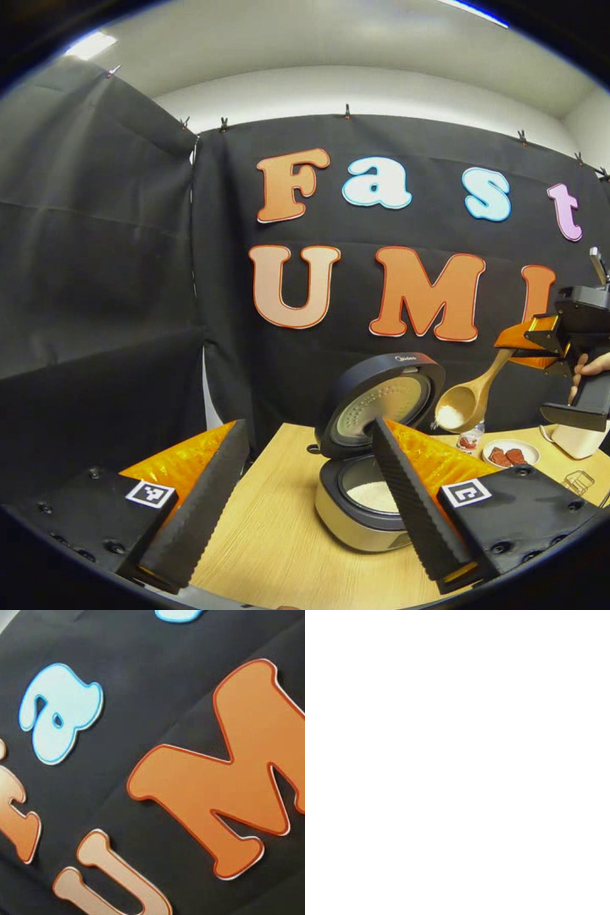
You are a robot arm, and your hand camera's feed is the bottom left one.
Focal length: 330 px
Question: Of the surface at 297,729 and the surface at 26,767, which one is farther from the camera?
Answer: The surface at 26,767, I'd say.

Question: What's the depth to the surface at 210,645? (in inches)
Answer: Roughly 21.9 inches from the viewpoint.

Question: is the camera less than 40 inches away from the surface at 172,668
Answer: Yep

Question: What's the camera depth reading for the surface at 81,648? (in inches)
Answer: Approximately 26.7 inches.

